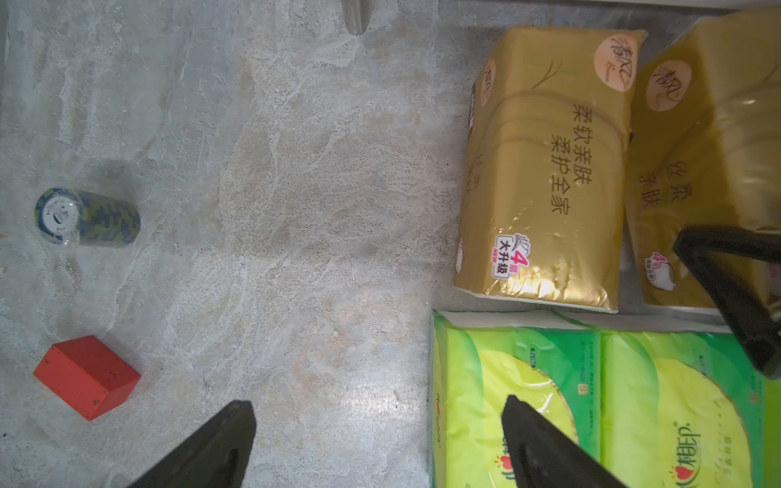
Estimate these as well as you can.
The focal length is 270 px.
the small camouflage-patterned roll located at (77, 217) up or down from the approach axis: up
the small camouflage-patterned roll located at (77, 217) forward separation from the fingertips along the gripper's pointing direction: 12.0 centimetres
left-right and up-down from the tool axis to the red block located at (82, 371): 22.8 centimetres to the left; 8.1 centimetres down
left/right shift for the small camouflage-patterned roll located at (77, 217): 21.3 centimetres to the left
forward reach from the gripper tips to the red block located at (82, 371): 8.5 centimetres
